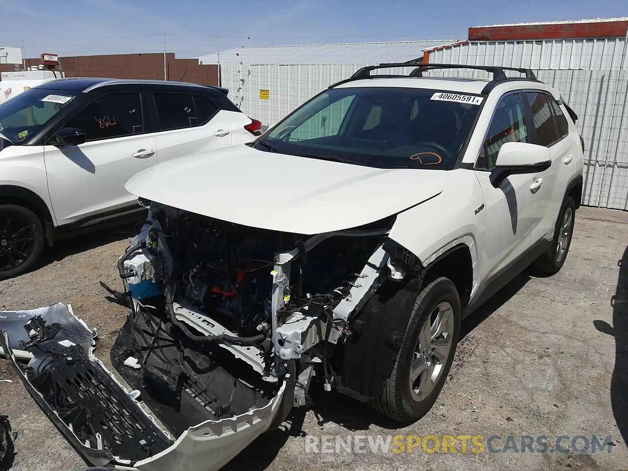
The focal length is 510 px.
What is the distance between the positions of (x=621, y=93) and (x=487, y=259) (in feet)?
20.0

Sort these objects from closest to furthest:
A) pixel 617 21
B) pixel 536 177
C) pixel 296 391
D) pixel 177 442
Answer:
pixel 177 442, pixel 296 391, pixel 536 177, pixel 617 21

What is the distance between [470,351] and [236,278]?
2.05 meters

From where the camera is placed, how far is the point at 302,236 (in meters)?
2.56

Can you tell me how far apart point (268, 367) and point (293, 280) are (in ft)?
1.51

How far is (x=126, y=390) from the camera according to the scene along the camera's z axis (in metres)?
2.94

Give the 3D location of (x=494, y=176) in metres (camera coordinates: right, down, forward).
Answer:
(1.19, -0.39, 3.36)

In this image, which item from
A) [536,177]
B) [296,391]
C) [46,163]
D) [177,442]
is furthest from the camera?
[46,163]

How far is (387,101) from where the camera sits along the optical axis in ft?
12.7

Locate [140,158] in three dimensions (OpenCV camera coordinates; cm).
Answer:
(-194, -86, 568)

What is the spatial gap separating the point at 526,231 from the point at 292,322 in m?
2.40

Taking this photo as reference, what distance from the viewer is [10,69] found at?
22.2 metres

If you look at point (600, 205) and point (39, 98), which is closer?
point (39, 98)

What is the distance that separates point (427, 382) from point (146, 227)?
79.6 inches

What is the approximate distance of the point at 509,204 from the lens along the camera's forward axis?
3.55 metres

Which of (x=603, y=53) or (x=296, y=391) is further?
(x=603, y=53)

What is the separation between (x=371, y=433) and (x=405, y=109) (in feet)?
7.31

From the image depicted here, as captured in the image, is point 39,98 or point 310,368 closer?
point 310,368

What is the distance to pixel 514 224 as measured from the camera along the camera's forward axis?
146 inches

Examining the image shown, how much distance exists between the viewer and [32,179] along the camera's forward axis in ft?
16.1

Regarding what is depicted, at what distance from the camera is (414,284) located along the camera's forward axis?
8.72ft

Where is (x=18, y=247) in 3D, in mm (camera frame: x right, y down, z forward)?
(-2907, 118, 5000)

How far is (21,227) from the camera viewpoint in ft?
16.3
